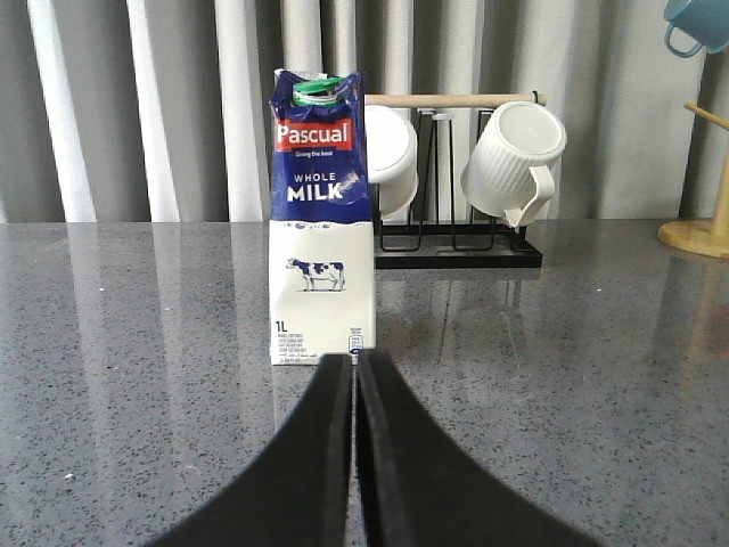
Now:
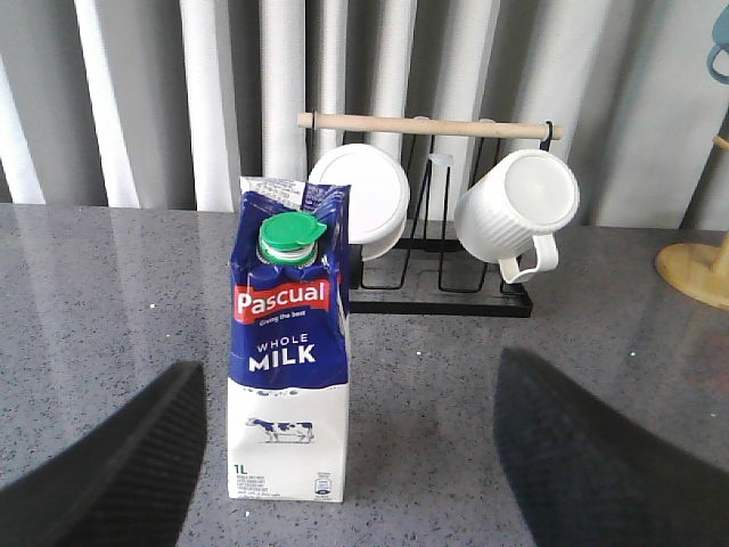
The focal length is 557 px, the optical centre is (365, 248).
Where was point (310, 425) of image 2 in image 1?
[341, 266]
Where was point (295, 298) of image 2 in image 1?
[323, 138]
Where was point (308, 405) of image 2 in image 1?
[338, 241]
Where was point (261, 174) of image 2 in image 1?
hidden
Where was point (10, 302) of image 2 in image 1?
[68, 272]
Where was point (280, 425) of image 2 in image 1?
[316, 266]
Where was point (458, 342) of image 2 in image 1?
[474, 281]
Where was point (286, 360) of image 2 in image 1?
[318, 196]
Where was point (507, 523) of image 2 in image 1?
[530, 375]
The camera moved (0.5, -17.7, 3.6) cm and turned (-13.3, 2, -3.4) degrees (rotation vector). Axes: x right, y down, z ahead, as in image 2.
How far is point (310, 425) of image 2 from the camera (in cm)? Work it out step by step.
Match in image 1: (341, 266)
Lens distortion: small
With the camera's turn undone = (341, 266) rotated by (13.3, -2, 3.4) degrees = (324, 133)
Shift in y = 133 − 425 = -292 px
Pixels from centre = 133 − 248 = -115 px
Depth = (focal length × move down − pixels from centre × move ahead) / shift = (557 × (-17.7) − (-115) × 3.6) / (-292) = (-9858.9 − (-414)) / (-292) = -9444.9 / (-292) = 32.3 cm
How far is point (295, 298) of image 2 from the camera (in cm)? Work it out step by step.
Match in image 1: (323, 138)
Lens distortion: small
With the camera's turn undone = (323, 138) rotated by (13.3, -2, 3.4) degrees = (310, -9)
Shift in y = -9 − 298 = -307 px
Pixels from centre = -9 − 248 = -257 px
Depth = (focal length × move down − pixels from centre × move ahead) / shift = (557 × (-17.7) − (-257) × 3.6) / (-307) = (-9858.9 − (-925.2)) / (-307) = -8933.7 / (-307) = 29.1 cm
